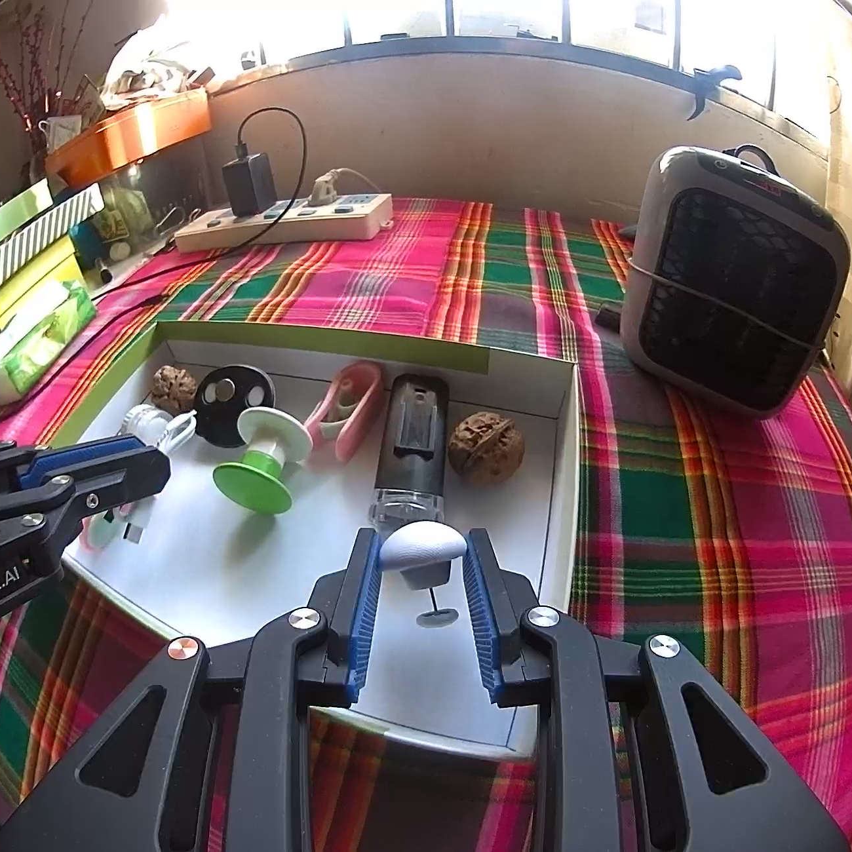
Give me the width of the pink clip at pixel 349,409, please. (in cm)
Roughly 2.5 cm
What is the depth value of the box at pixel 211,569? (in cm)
Roughly 14.4 cm
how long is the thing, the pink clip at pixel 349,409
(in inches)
Roughly 1.7 in
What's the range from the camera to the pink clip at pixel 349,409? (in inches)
Roughly 7.0 in
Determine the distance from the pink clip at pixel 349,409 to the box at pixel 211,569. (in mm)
Roughly 92 mm
